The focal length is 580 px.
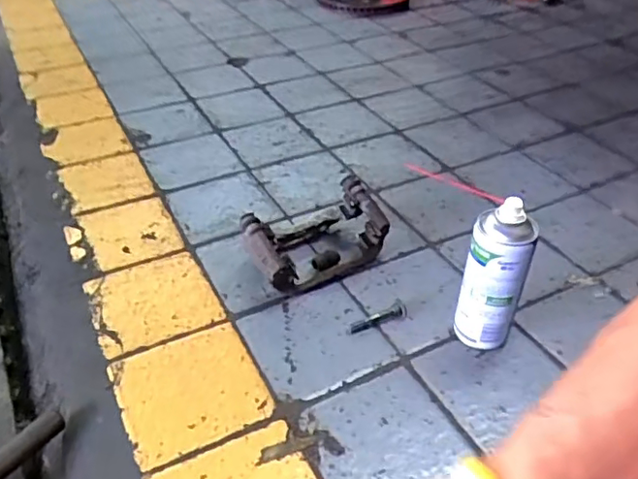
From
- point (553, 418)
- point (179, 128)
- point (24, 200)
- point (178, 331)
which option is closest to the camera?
point (553, 418)

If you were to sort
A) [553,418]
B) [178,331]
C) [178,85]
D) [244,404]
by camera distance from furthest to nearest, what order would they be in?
1. [178,85]
2. [178,331]
3. [244,404]
4. [553,418]

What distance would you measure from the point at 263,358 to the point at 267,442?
11.0 cm

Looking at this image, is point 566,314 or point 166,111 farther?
point 166,111

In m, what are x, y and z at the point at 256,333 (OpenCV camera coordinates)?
(-0.076, 0.113, 0.700)

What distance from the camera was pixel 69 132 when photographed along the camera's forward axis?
109.5cm

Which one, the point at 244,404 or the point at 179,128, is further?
the point at 179,128

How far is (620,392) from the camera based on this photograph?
270 millimetres

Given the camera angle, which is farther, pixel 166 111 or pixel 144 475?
pixel 166 111

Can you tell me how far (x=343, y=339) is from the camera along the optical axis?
690mm

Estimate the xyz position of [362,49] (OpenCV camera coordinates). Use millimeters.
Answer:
(107, -469, 1430)

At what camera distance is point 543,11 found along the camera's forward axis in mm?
1628

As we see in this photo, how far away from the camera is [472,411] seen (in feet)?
2.003

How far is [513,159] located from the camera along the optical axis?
3.369ft

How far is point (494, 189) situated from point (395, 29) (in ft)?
2.335

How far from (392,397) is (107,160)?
2.189ft

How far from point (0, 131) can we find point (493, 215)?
1.005 metres

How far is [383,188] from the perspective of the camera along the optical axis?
3.112 ft

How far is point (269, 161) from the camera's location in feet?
3.316

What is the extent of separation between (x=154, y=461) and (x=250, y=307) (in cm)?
22.3

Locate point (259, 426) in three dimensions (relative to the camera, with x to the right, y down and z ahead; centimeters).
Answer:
(-6.2, 19.4, 60.2)

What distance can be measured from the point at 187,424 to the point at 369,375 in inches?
8.03

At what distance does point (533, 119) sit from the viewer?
113.4cm
